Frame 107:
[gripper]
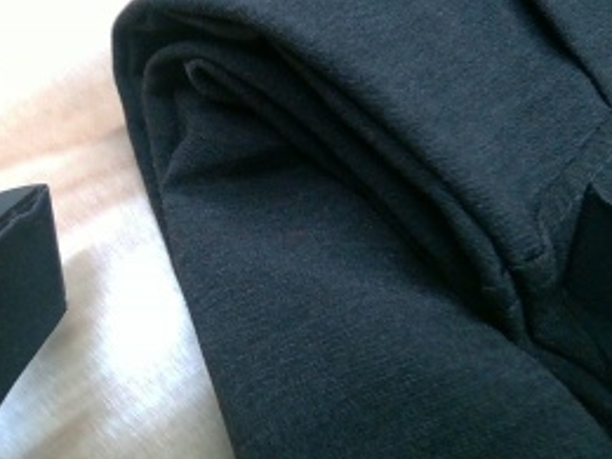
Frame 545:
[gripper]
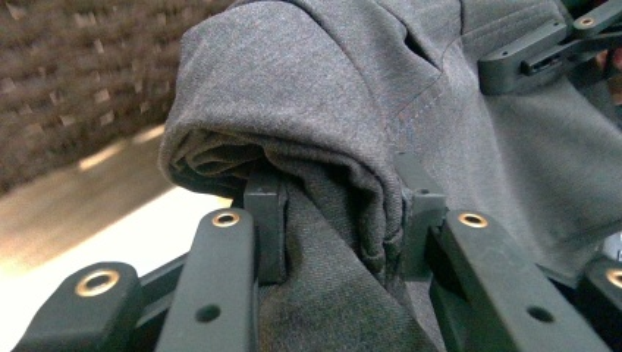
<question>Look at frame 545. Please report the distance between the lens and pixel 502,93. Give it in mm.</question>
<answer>182</answer>
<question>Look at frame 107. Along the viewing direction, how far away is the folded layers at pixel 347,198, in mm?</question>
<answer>99</answer>
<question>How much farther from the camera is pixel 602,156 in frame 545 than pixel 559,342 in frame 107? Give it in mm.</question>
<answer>82</answer>
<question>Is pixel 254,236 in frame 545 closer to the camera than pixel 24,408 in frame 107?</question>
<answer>Yes.</answer>
